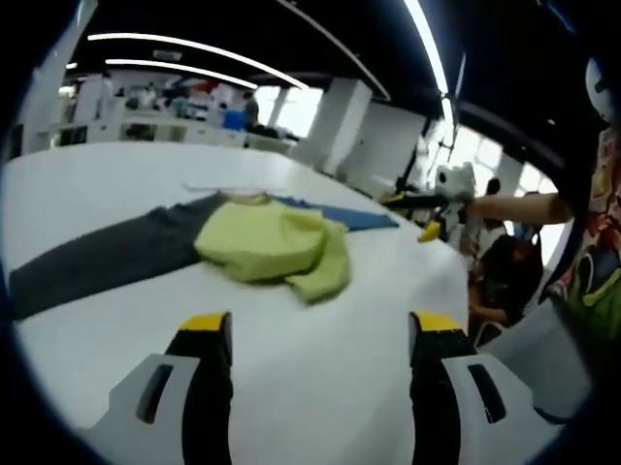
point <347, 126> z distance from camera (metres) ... 4.093
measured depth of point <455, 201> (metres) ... 0.335
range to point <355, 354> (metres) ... 0.178
